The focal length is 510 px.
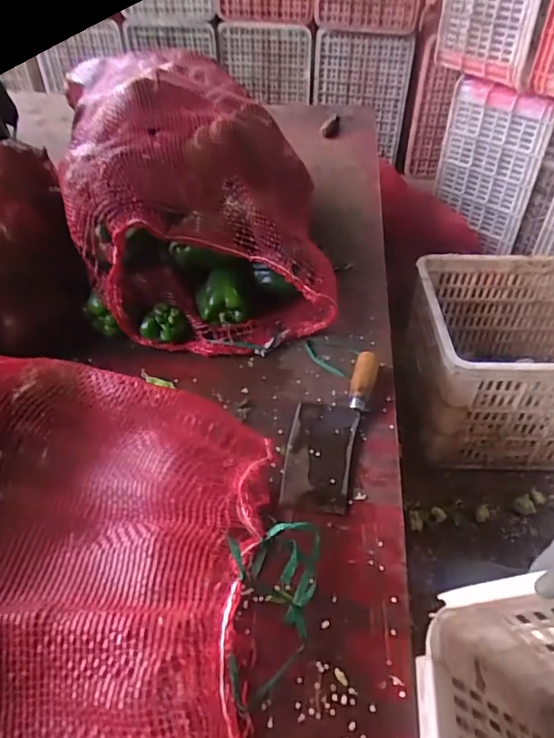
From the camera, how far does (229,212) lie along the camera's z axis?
0.83 m

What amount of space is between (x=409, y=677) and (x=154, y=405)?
373mm

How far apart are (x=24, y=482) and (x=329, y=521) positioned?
1.101 feet

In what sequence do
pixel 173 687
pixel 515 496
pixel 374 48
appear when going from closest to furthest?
pixel 173 687 → pixel 515 496 → pixel 374 48

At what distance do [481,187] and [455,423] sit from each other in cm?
94.2

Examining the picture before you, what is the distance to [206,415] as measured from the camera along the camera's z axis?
22.93 inches

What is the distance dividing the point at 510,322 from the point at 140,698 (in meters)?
1.24

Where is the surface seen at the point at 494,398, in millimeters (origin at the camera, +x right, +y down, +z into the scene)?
(419, 57, 992)

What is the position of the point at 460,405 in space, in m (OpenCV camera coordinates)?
(0.362, 0.073, 1.015)

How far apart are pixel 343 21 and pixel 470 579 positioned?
243.2 centimetres

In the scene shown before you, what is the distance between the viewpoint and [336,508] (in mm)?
612

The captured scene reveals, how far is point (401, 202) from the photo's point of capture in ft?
5.49

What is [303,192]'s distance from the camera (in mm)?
1013

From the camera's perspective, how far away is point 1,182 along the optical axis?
0.77 meters

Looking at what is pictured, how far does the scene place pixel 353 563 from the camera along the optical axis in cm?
56.7

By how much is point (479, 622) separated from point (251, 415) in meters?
0.37

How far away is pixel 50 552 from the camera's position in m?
0.47

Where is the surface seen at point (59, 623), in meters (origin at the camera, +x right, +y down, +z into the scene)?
(-0.168, 0.197, 0.397)

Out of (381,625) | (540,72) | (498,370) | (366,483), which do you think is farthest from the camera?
(540,72)

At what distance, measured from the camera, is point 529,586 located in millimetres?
475

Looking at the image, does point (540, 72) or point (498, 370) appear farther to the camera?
point (540, 72)

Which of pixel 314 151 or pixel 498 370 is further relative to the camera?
pixel 314 151
